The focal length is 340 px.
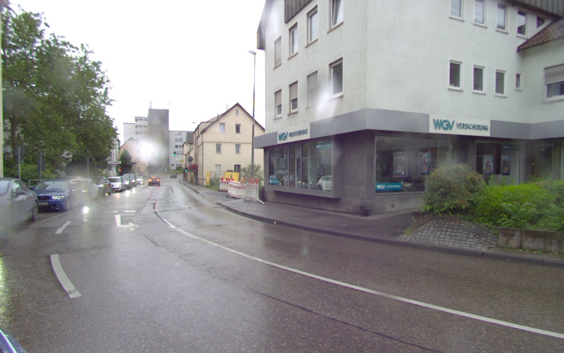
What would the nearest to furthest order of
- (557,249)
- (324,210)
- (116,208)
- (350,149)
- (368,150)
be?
(557,249) → (368,150) → (350,149) → (324,210) → (116,208)

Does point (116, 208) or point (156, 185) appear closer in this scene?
point (116, 208)

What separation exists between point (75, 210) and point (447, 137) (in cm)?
1713

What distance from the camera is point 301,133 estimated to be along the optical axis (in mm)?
14846

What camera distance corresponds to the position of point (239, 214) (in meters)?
15.3

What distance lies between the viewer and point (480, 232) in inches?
305

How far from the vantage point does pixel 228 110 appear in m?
53.4

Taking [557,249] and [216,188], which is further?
[216,188]

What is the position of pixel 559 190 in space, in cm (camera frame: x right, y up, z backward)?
(641, -32, -789)

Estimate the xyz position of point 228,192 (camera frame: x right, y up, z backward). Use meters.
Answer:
(-5.28, -1.55, -33.55)

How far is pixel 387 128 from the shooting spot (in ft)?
36.8

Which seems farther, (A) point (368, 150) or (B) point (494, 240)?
(A) point (368, 150)

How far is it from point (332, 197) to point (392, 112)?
3812 mm

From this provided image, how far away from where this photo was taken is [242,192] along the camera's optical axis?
83.0ft

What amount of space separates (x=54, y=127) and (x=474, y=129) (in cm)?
3150

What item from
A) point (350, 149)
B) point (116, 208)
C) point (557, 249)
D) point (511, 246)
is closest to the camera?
point (557, 249)

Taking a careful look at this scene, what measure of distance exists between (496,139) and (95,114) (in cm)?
3212

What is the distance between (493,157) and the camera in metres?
14.9

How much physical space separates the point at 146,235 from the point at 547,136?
15.7 meters

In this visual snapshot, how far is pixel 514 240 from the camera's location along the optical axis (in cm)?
714

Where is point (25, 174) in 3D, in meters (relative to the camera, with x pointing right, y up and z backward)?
(-17.58, 0.16, -23.53)

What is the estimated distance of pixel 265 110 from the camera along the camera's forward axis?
20.4m

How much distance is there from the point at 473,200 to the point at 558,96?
10.4m
